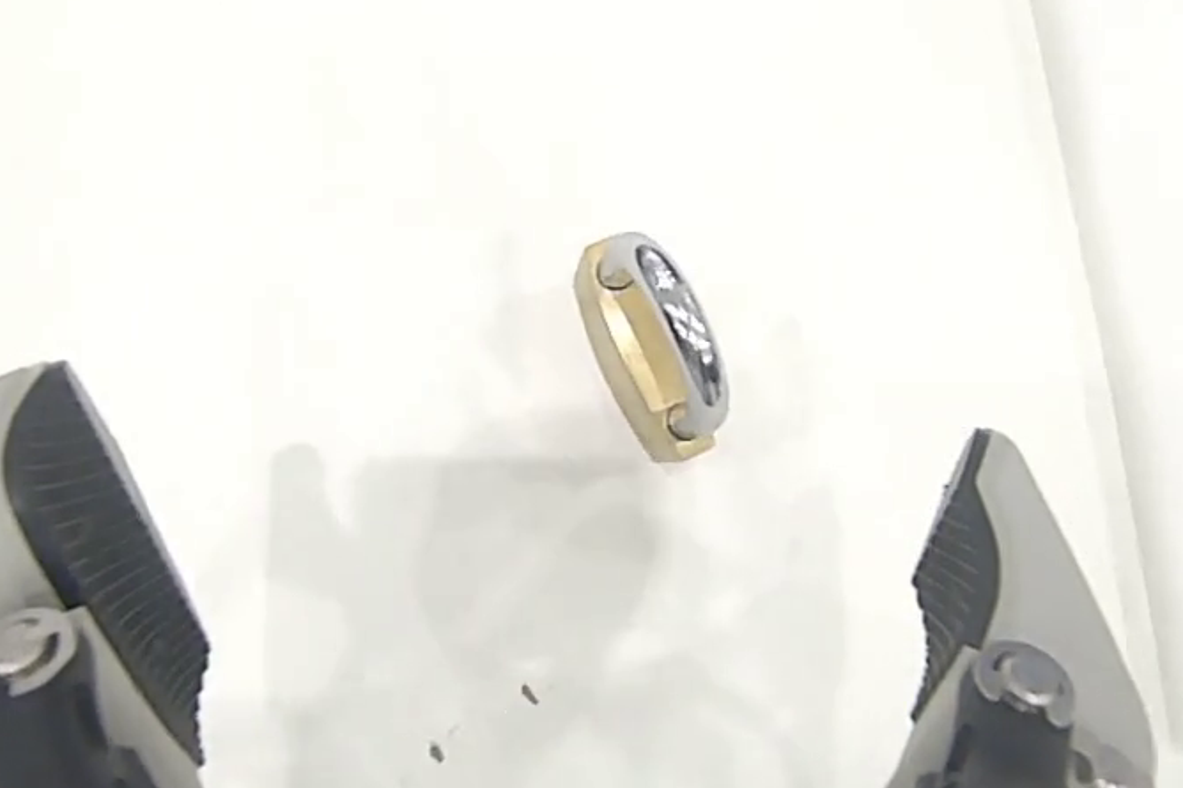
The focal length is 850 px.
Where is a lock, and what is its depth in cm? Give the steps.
Pixel: (657, 351)
Endpoints: (607, 238), (701, 453)
Apparent size = √((701 − 607)² + (453 − 238)²) = 235 px
Physical size ≈ 4.5 cm
Depth = focal length × physical size ÷ apparent size = 850 × 4.5 ÷ 235 = 16.3 cm
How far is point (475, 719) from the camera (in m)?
0.19
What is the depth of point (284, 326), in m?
0.19
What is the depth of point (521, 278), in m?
0.19
